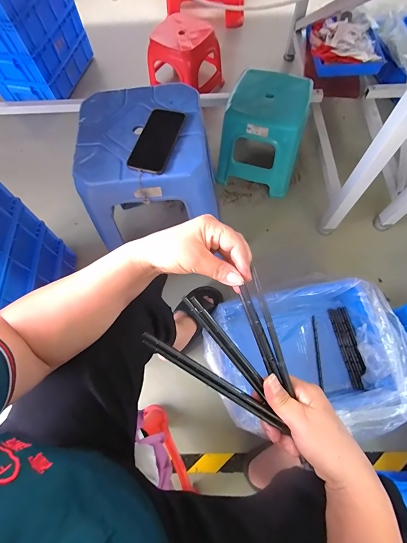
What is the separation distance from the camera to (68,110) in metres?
1.078

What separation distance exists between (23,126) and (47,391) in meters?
1.155

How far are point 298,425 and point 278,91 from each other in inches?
35.70

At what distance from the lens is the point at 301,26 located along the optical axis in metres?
1.129

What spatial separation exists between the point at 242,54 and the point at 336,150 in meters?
0.741

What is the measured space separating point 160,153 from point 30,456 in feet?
1.664

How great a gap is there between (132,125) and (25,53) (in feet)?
2.762

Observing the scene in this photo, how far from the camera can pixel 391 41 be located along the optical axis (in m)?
1.114

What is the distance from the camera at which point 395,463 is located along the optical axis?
0.706 meters

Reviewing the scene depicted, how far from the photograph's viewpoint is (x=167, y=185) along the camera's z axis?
0.554 metres

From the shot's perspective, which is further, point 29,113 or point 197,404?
point 29,113

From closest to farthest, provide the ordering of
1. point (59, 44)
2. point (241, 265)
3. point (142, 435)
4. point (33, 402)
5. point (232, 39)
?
point (241, 265)
point (33, 402)
point (142, 435)
point (59, 44)
point (232, 39)

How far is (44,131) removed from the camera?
1.113 metres

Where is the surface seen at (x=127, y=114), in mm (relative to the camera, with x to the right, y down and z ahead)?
(-170, -350, 606)

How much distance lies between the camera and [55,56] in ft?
3.782

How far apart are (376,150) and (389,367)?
20.36 inches

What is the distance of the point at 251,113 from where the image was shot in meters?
0.799

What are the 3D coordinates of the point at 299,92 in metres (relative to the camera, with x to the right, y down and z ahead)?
(0.290, -0.543, 0.824)

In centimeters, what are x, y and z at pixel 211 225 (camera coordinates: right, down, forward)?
(0.9, -5.1, 30.0)

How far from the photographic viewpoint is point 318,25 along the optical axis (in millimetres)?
992

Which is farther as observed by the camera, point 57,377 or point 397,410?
point 397,410

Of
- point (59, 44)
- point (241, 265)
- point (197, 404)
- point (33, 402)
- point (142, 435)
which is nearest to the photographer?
point (241, 265)

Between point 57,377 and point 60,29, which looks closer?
point 57,377
